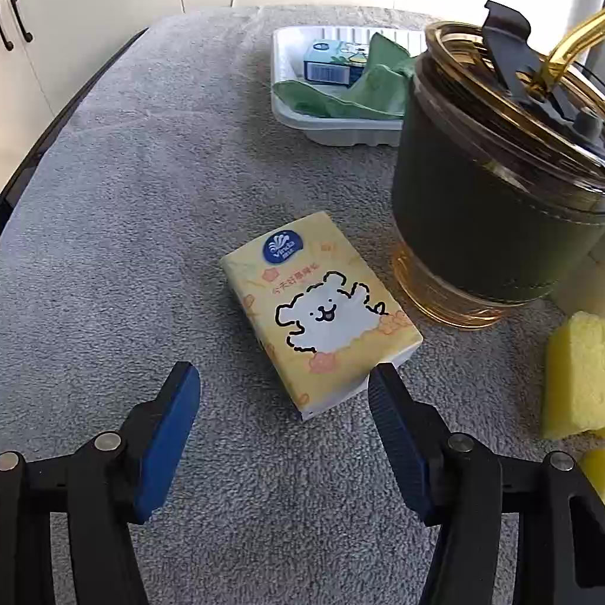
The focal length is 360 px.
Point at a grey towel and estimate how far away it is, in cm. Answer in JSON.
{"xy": [286, 549], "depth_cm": 10.7}
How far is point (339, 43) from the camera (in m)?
0.269
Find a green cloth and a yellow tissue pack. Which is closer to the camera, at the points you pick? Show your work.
Green cloth: at (380, 92), depth ≈ 18.9 cm
Yellow tissue pack: at (318, 310), depth ≈ 13.3 cm
Compare the depths: 13.3 < 18.9
Answer: yellow tissue pack
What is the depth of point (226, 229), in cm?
19.1
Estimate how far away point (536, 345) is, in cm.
14.2
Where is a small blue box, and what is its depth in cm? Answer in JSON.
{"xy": [335, 63], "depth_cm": 25.3}
